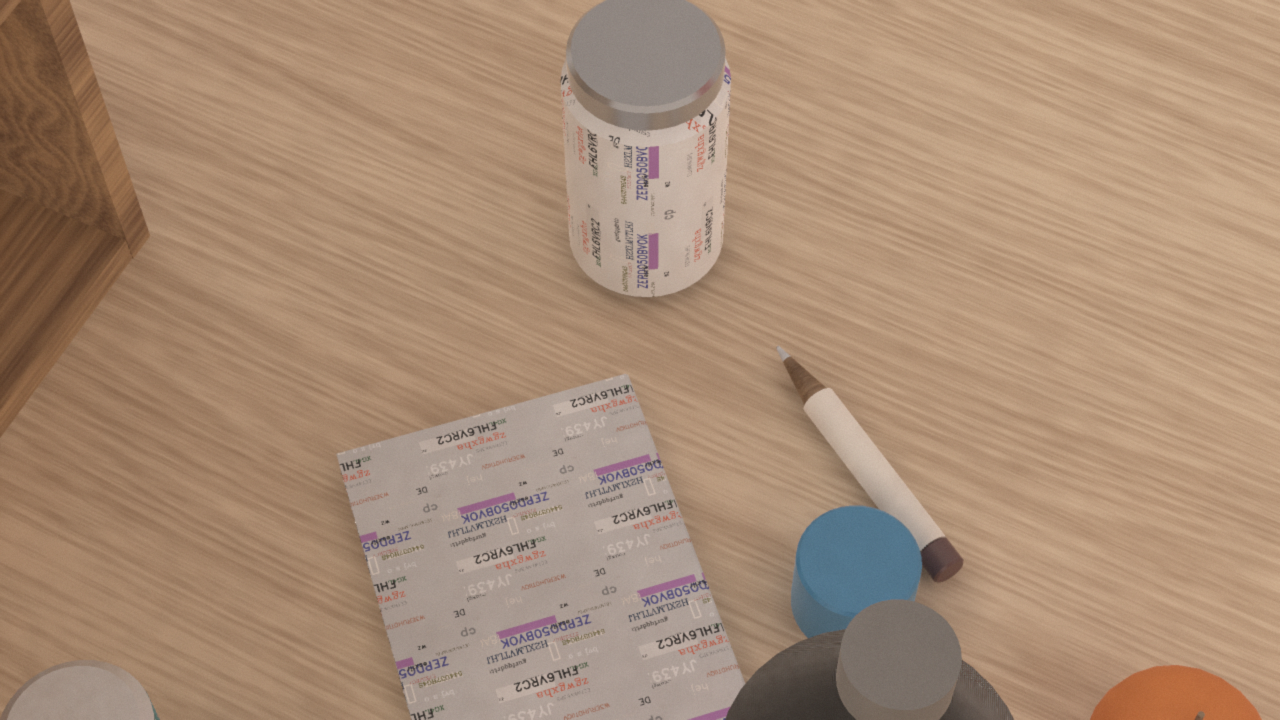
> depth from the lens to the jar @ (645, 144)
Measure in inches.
Around 33.6 inches.
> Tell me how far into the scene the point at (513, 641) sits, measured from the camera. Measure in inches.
33.4 inches.
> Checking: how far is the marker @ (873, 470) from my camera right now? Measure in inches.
I'd say 34.9 inches.
